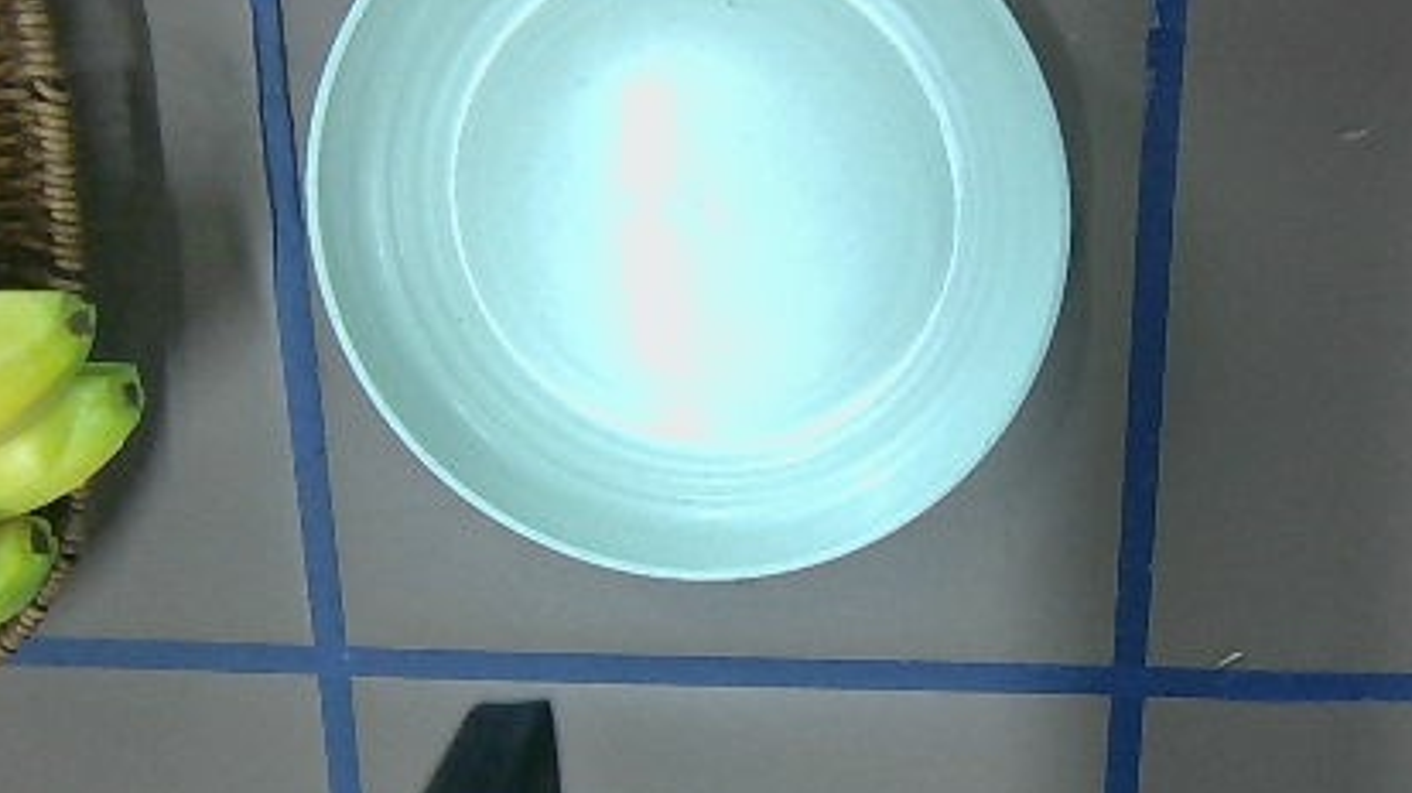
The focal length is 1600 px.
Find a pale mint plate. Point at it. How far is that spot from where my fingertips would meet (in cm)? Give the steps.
Where the fingertips would meet: at (1038, 728), depth ≈ 15.9 cm
Pale mint plate: at (685, 189), depth ≈ 42.7 cm
Forward = object depth - fingertip depth = 42.7 - 15.9 = 26.8 cm
Right of the fingertips ≈ -7.5 cm
Down from the fingertips ≈ -7.9 cm
Total distance = √(forward² + right² + down²) = √(26.8² + (-7.5)² + (-7.9)²) = 28.9 cm
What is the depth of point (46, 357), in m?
0.361
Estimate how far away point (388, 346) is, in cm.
42.7
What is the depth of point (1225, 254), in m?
0.433
